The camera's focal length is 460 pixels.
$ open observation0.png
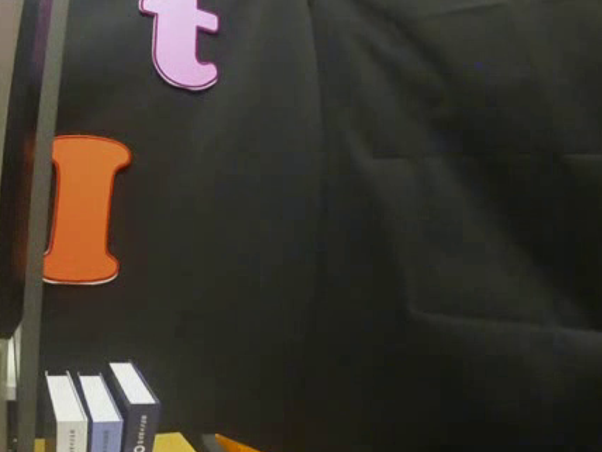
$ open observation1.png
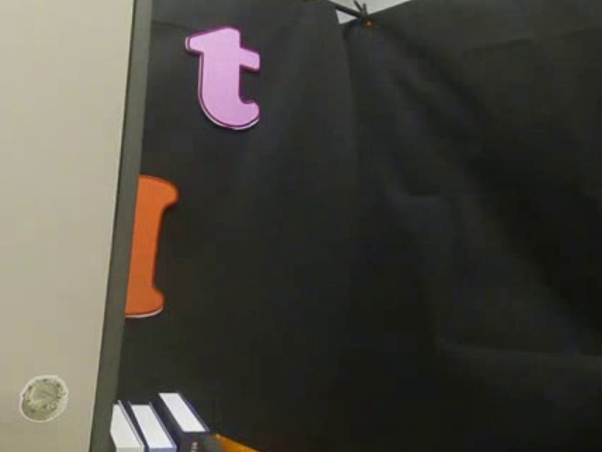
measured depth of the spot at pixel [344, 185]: 1216 mm
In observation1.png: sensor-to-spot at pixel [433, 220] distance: 1134 mm
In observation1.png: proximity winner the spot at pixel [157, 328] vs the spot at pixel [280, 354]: The spot at pixel [157, 328]
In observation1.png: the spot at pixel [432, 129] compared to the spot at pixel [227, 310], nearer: The spot at pixel [227, 310]
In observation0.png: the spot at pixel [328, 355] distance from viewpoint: 1120 mm
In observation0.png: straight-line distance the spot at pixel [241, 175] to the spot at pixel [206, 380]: 535 mm
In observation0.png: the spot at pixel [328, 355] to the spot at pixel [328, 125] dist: 664 mm
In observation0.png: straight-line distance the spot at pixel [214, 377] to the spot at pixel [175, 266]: 317 mm
